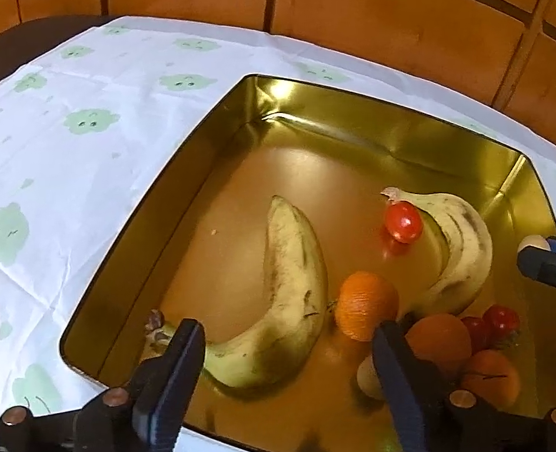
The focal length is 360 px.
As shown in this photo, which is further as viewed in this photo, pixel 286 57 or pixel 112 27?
pixel 112 27

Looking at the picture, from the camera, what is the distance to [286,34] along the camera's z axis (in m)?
0.521

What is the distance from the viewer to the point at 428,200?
0.867ft

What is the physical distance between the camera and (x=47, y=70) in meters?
0.406

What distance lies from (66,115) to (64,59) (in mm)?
183

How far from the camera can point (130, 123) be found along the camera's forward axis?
0.326 meters

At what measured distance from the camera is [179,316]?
20.1cm

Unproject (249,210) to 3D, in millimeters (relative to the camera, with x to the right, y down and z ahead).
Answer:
(-21, -11, 262)

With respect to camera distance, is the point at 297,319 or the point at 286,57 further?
the point at 286,57

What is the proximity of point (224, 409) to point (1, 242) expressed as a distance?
0.686 ft

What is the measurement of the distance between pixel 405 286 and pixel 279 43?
0.402 meters

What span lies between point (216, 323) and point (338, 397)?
8.1 centimetres

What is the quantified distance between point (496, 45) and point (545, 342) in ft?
1.350

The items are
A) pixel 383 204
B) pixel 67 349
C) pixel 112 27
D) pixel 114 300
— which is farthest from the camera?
pixel 112 27

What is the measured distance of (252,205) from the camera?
265mm

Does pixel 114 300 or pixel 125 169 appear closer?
pixel 114 300

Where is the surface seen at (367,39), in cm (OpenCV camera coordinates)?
(13.2, -27.9, 47.7)

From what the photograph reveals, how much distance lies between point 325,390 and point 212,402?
2.43 inches

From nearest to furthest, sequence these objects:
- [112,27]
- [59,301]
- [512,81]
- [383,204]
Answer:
[59,301], [383,204], [512,81], [112,27]

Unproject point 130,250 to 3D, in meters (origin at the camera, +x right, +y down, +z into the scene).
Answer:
(-0.080, 0.013, 0.183)

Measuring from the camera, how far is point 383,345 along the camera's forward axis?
3.97 inches

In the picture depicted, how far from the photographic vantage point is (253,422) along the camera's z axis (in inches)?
6.55

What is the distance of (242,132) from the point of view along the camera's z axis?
32.0 cm
